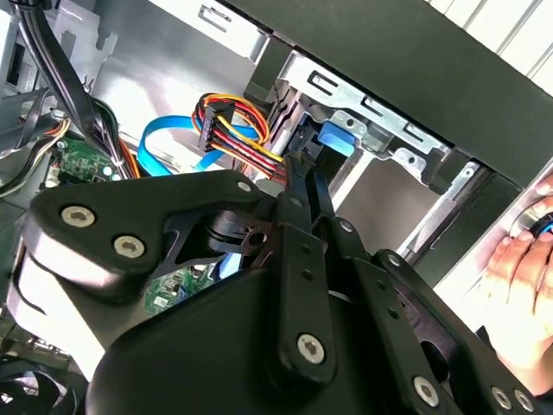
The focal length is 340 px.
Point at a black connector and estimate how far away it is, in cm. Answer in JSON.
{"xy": [223, 108], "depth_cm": 16.0}
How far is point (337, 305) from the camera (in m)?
0.09
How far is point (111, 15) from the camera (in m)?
0.27
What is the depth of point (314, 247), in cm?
9.9
